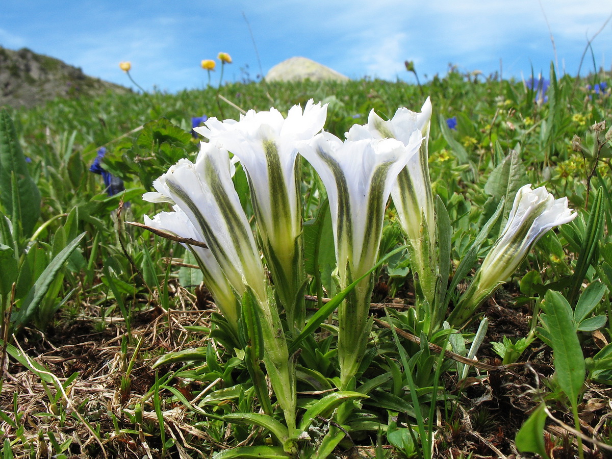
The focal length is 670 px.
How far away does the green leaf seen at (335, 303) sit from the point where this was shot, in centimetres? 14.3
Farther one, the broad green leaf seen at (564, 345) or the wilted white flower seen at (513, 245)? wilted white flower
